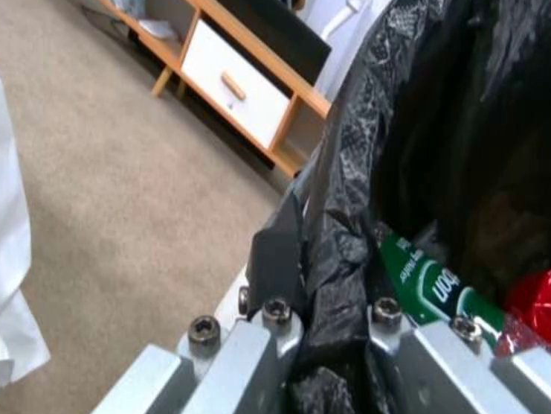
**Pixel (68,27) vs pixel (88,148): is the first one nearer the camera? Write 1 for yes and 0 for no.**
0

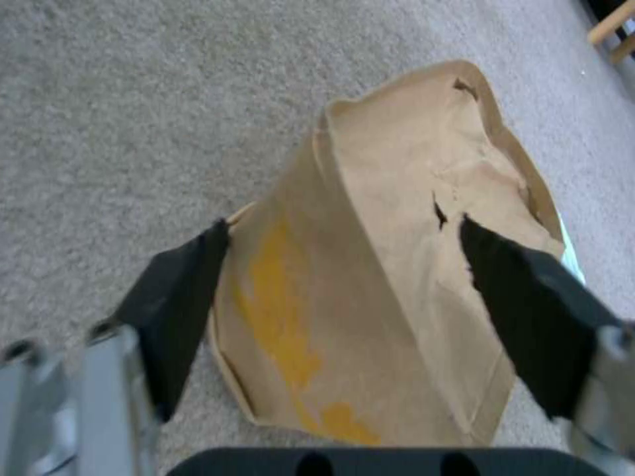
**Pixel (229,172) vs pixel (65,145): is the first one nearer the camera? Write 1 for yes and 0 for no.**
0

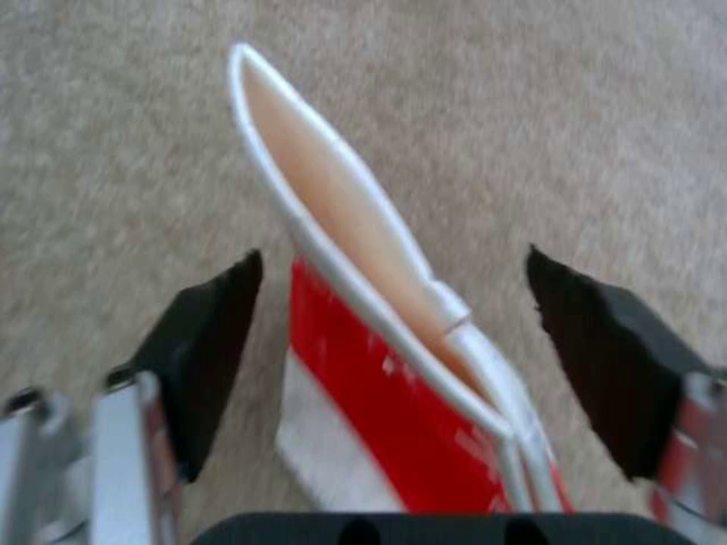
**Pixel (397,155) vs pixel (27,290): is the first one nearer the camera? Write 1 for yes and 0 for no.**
0

